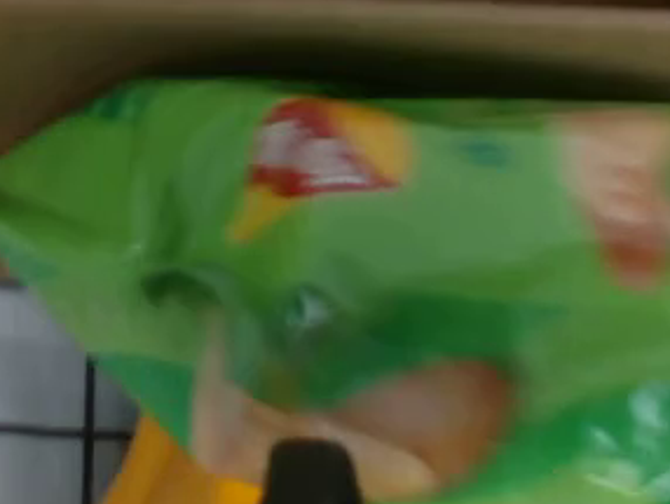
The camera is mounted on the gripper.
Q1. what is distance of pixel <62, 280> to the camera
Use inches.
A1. The depth is 9.7 inches.

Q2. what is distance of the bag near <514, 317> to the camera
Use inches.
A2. The depth is 8.5 inches.

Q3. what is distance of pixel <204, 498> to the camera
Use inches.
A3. The depth is 11.0 inches.

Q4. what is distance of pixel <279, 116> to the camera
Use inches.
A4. The depth is 9.5 inches.

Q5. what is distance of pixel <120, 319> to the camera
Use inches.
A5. The depth is 9.4 inches.

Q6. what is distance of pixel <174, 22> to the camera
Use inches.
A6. The depth is 10.4 inches.

